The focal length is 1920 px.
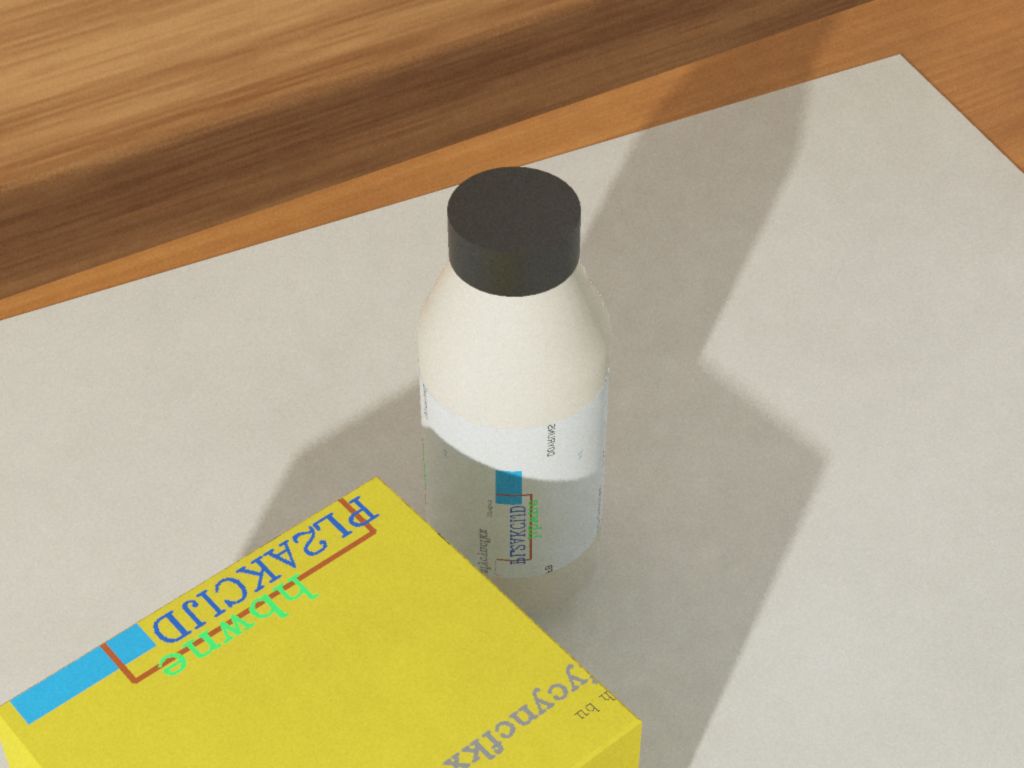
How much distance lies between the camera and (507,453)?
1.482 feet

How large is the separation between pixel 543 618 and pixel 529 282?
0.11 meters

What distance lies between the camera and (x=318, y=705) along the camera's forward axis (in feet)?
1.27

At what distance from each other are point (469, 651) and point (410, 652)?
12 millimetres

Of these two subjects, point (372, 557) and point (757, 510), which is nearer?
point (372, 557)

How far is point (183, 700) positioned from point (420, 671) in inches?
1.90

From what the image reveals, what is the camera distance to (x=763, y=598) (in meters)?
0.50

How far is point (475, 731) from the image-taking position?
38.3cm

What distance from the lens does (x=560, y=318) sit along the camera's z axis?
1.424 feet

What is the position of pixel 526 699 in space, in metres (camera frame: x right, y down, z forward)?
(0.003, 0.064, 0.389)

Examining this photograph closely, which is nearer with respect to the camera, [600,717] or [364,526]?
[600,717]

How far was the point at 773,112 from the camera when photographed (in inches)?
25.37

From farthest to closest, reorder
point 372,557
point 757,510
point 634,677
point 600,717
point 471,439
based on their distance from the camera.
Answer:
point 757,510
point 634,677
point 471,439
point 372,557
point 600,717

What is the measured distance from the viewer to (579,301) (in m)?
0.44

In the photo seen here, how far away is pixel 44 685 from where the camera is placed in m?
0.39

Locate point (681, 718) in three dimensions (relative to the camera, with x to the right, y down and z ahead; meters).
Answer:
(0.042, 0.082, 0.473)

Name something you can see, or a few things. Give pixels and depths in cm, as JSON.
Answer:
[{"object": "bottle", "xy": [516, 388], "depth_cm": 43.7}]

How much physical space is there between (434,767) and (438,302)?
115 millimetres
